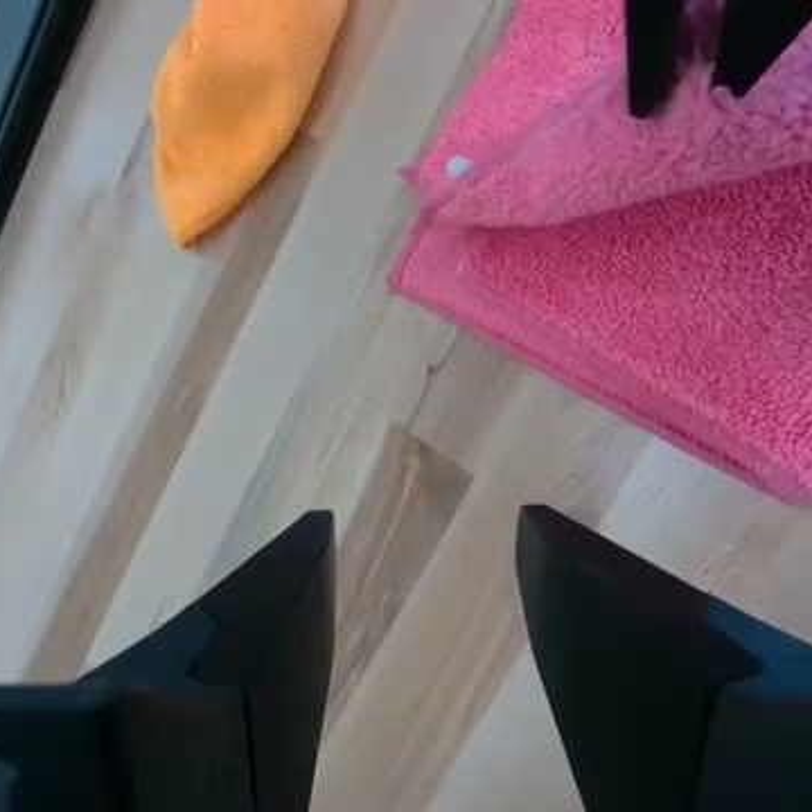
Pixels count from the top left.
My fingers reach the yellow towel at x=244, y=59 once I move 6 cm to the left, 9 cm up and 23 cm forward.
